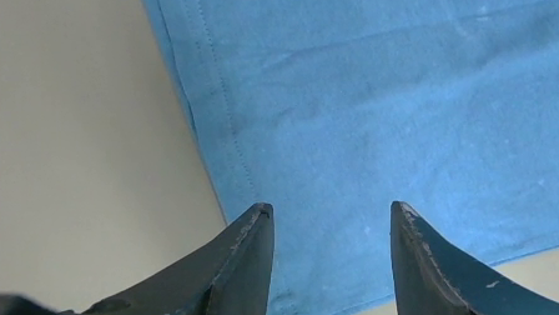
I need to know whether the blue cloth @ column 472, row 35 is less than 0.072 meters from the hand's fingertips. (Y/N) N
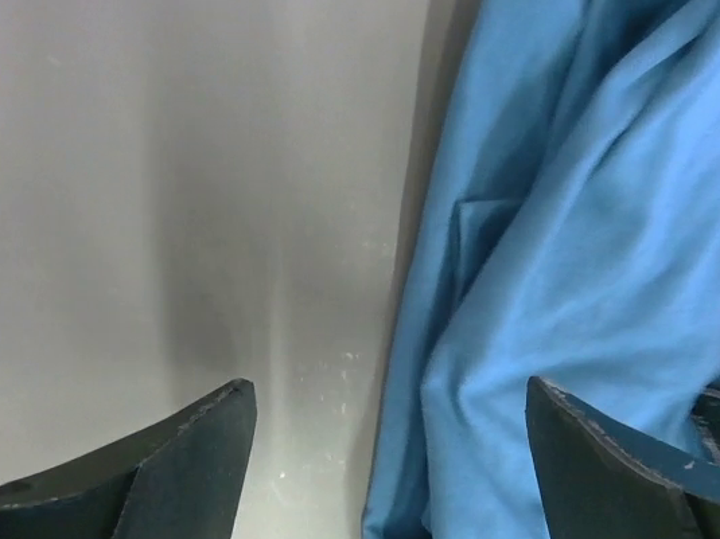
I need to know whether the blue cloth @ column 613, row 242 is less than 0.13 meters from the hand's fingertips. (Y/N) Y
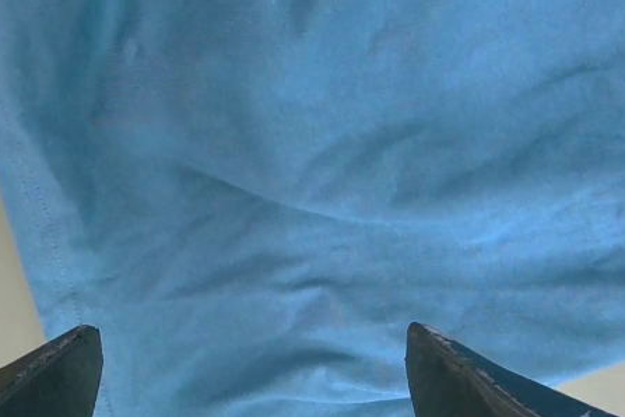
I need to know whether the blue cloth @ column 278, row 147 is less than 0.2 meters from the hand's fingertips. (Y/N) Y
